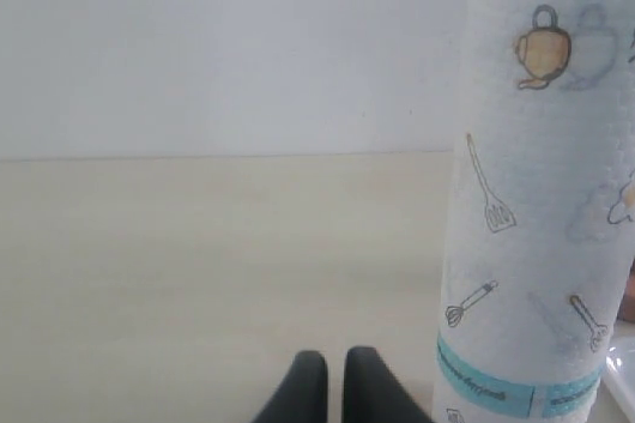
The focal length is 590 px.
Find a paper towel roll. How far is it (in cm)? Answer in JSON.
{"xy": [573, 83], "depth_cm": 19.2}
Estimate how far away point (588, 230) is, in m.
0.218
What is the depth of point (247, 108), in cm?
63.3
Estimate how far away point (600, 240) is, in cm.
22.0
